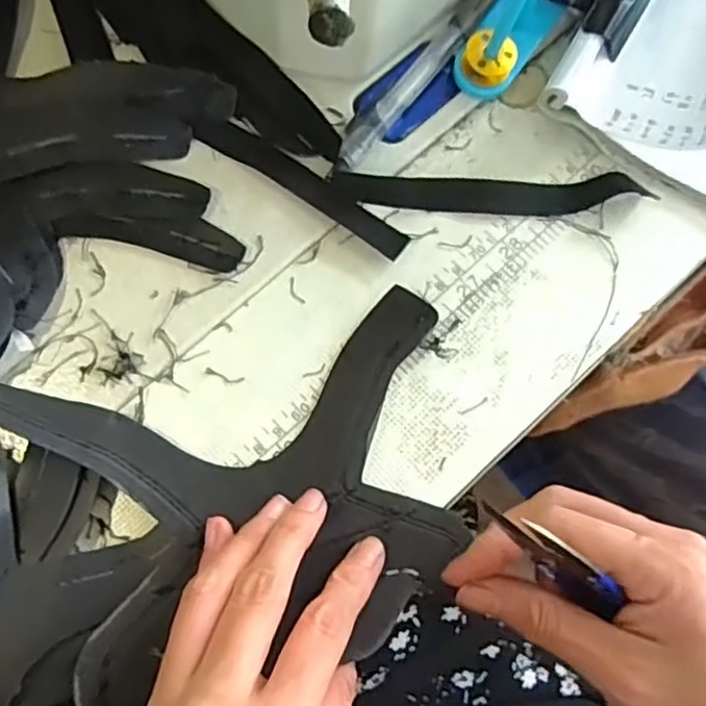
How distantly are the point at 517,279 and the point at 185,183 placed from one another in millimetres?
142

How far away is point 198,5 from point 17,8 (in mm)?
79

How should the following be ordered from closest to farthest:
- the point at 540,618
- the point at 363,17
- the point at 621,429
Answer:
the point at 540,618 → the point at 363,17 → the point at 621,429

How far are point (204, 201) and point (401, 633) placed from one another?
0.901ft

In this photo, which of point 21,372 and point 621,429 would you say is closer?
point 21,372

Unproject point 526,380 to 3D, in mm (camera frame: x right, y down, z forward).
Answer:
(68, 11, 271)

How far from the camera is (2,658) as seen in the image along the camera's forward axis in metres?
0.225

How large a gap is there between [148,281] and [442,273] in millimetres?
121

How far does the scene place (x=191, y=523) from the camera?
0.817 feet

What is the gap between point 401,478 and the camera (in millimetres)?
259

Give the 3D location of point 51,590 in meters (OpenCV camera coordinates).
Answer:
(-0.107, 0.084, 0.238)

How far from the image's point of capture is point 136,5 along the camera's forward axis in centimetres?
29.2

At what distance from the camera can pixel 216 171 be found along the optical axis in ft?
0.940

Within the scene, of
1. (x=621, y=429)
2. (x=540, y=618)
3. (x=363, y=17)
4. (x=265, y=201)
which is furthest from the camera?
(x=621, y=429)

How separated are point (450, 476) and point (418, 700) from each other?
20.2 cm

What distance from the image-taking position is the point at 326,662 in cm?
20.1

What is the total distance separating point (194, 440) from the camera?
0.866 ft

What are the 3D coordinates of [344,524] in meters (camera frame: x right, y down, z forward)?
(-0.003, 0.063, 0.252)

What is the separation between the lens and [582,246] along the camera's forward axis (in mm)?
286

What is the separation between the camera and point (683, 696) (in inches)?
8.13

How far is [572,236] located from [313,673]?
0.644 feet

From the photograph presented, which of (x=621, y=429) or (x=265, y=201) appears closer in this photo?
(x=265, y=201)
